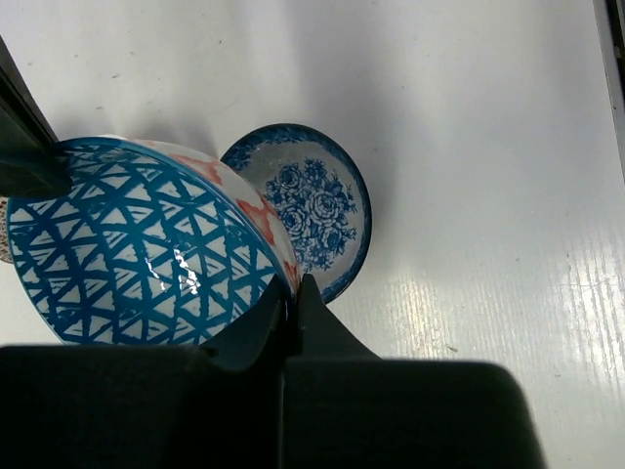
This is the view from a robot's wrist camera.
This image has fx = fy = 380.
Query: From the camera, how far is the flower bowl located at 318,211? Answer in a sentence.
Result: It's 0.278 metres away.
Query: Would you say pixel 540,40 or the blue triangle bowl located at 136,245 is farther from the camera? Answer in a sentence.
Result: Pixel 540,40 is farther.
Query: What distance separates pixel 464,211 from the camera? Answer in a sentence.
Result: I'd say 0.249 metres.
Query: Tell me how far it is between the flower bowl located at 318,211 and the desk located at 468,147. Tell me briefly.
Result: About 0.109 metres.
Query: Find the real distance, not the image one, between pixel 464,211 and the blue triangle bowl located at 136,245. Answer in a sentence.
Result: It comes to 0.196 metres.
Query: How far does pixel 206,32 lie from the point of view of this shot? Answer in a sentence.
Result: I'd estimate 0.317 metres.
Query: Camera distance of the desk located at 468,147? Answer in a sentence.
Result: I'd estimate 0.244 metres.
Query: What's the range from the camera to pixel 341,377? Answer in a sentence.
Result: It's roughly 0.033 metres from the lens.
